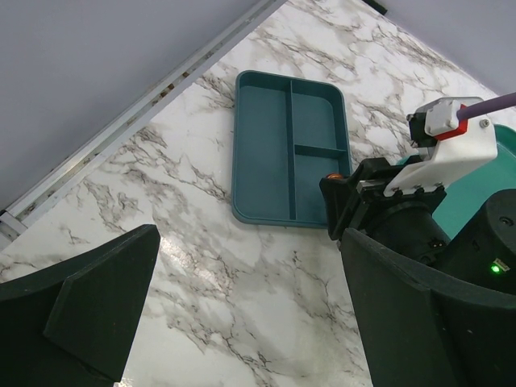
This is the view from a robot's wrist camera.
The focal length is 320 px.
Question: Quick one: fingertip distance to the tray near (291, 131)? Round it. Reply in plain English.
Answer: The Euclidean distance from the gripper fingertips to the tray near (291, 131) is 30 centimeters.

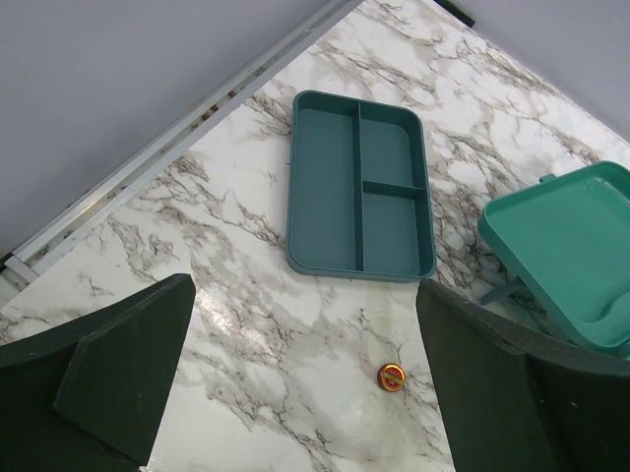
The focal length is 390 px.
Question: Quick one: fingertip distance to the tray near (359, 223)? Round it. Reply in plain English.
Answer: The Euclidean distance from the gripper fingertips to the tray near (359, 223) is 27 centimeters.

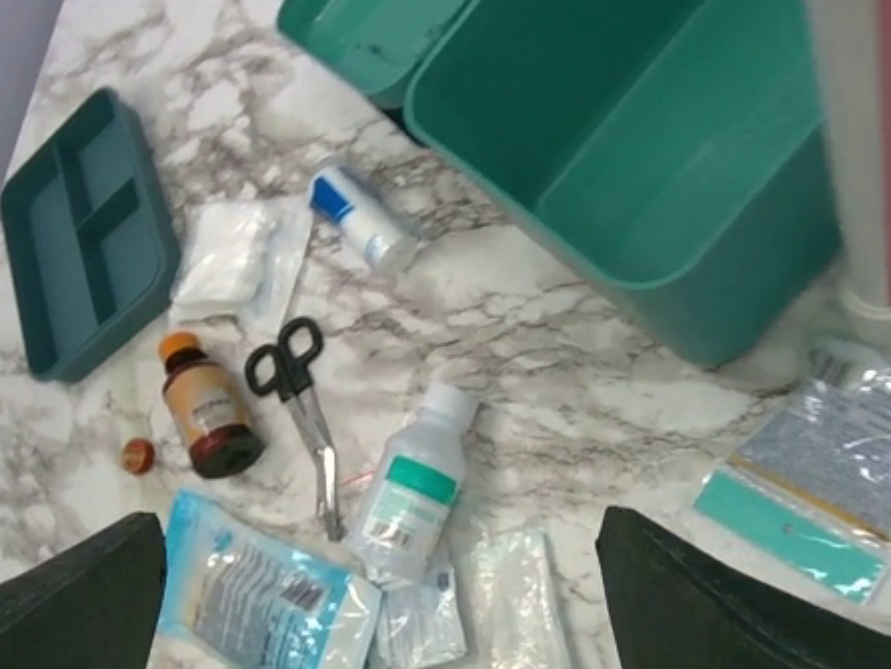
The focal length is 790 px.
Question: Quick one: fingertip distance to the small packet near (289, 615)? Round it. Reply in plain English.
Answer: The Euclidean distance from the gripper fingertips to the small packet near (289, 615) is 32 centimeters.

